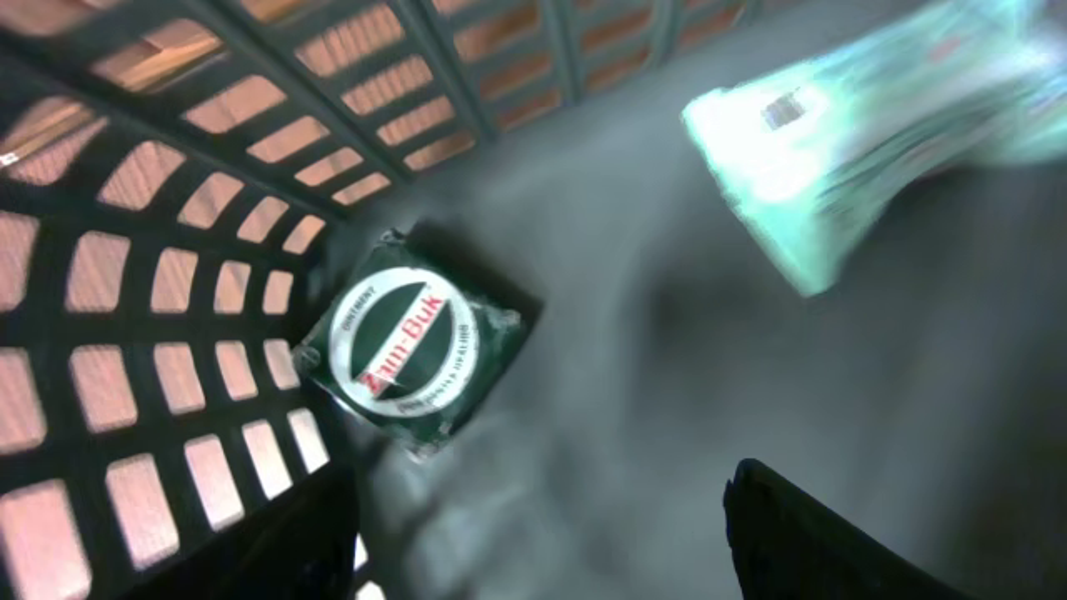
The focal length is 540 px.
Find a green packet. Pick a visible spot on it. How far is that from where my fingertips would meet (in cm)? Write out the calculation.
Where the fingertips would meet: at (532, 492), depth ≈ 9.5 cm
Green packet: at (412, 342), depth ≈ 20.5 cm
Forward = object depth − fingertip depth = 20.5 − 9.5 = 11.0 cm
Right of the fingertips ≈ -4.6 cm
Down from the fingertips ≈ -1.8 cm
Straight-line distance = √(forward² + right² + down²) = √(11.0² + (-4.6)² + (-1.8)²) = 12.1 cm
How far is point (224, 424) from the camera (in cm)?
17.1
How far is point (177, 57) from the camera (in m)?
0.121
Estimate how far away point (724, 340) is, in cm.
20.8
